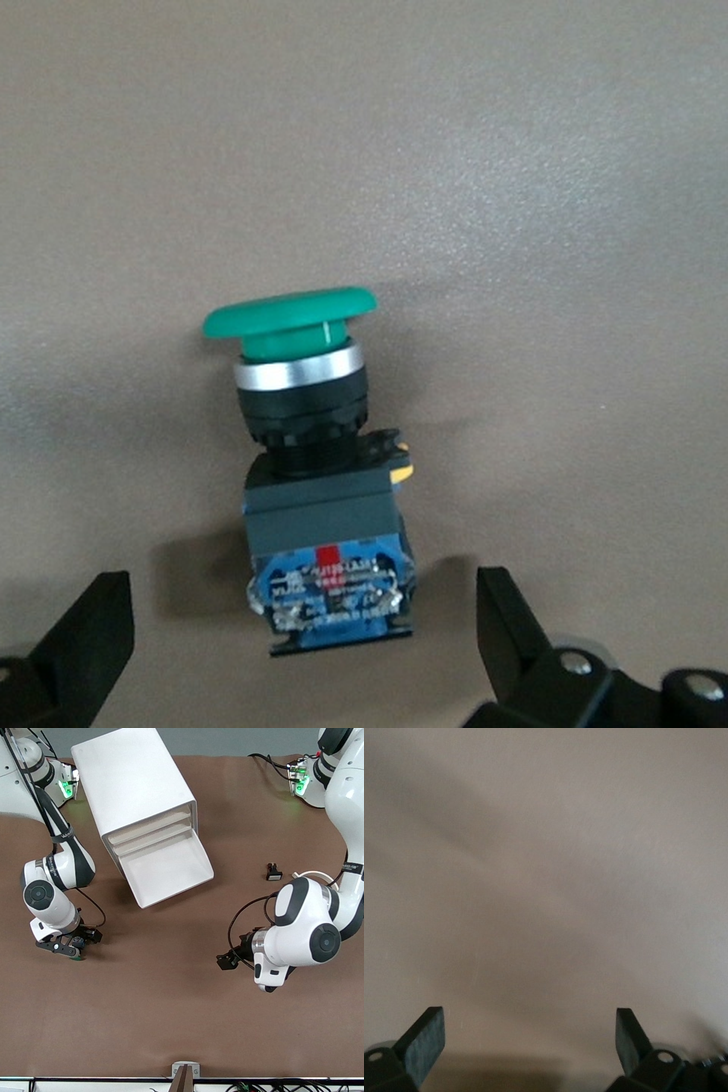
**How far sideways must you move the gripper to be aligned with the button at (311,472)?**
Just about 0.4 centimetres to the right.

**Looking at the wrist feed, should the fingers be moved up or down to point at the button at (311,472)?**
Should be up.

